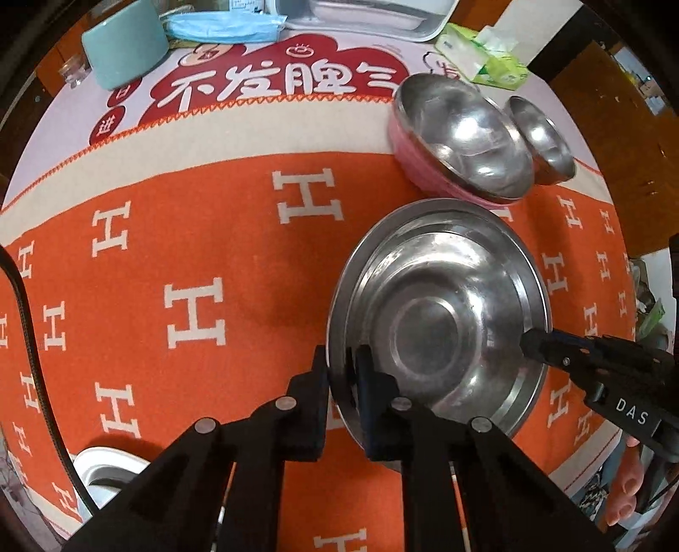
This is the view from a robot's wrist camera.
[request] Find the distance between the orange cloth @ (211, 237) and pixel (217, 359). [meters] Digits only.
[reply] 0.085
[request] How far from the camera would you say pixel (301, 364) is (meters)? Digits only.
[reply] 0.166
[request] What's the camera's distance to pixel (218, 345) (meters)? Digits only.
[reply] 0.159
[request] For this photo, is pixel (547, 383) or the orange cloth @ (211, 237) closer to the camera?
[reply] orange cloth @ (211, 237)
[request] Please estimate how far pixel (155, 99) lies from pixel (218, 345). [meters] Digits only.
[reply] 0.279
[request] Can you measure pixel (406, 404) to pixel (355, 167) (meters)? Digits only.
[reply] 0.179
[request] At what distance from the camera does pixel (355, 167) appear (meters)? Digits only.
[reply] 0.194
